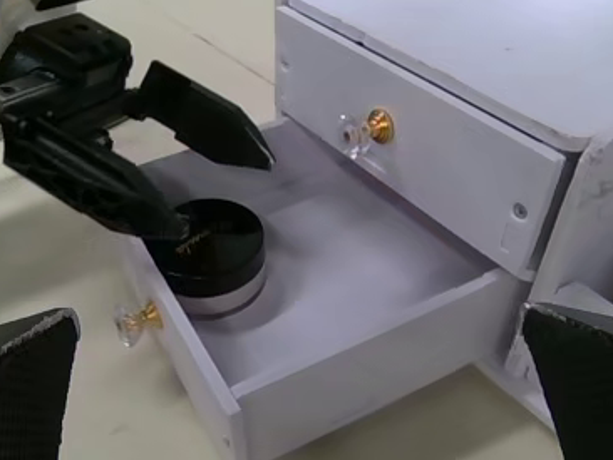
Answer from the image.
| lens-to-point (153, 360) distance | 28.1 centimeters. |
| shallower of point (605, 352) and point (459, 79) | Point (605, 352). |
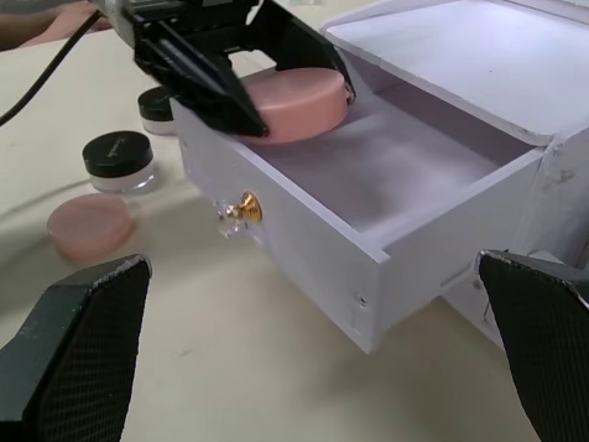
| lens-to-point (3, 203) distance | 35.5 centimeters. |
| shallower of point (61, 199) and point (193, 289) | Point (193, 289). |
